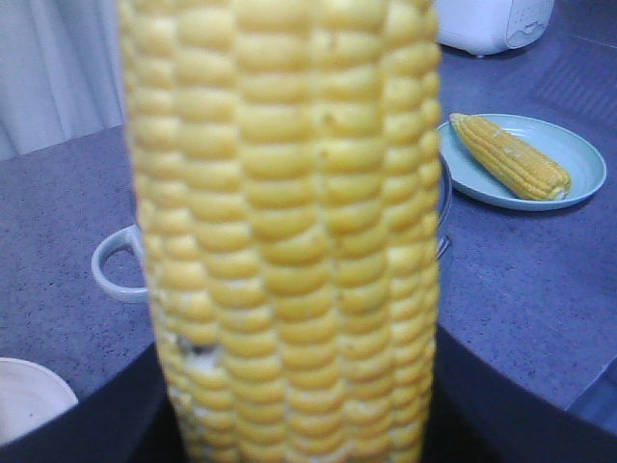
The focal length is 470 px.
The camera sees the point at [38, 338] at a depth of 0.426 m.
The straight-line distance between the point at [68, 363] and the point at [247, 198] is 0.408 m.
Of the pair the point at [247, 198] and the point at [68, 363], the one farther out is the point at [68, 363].
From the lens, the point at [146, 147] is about 0.068 m away.
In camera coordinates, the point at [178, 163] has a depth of 0.066 m.
